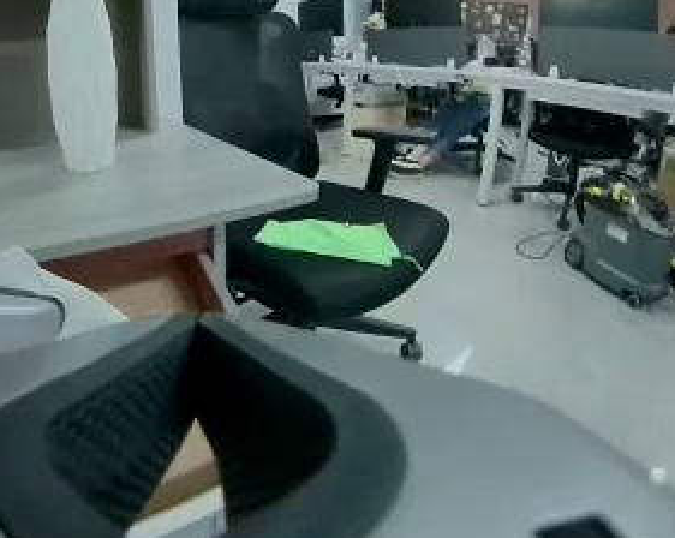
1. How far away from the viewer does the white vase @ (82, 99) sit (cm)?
26.1 cm
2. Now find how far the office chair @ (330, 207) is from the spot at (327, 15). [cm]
264.5 cm
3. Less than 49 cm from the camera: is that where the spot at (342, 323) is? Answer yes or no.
No
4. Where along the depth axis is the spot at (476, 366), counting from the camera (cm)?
129.1 cm
